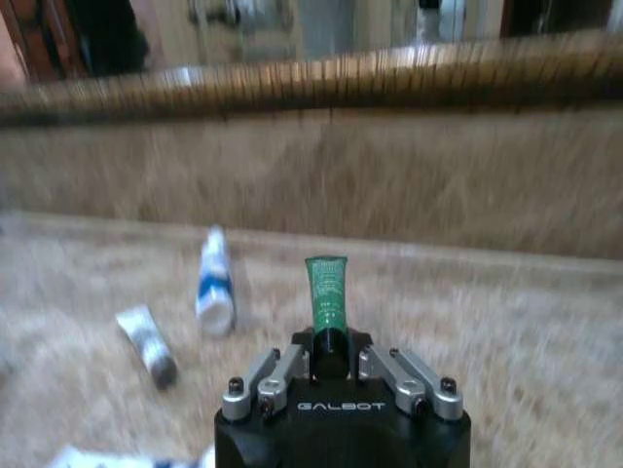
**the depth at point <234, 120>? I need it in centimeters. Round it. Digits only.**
42

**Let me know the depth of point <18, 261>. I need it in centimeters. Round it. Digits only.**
50

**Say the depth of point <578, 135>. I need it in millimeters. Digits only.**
310

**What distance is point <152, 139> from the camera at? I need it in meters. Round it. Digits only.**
0.47

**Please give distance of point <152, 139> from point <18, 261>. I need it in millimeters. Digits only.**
269

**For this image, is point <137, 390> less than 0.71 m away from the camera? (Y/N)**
Y

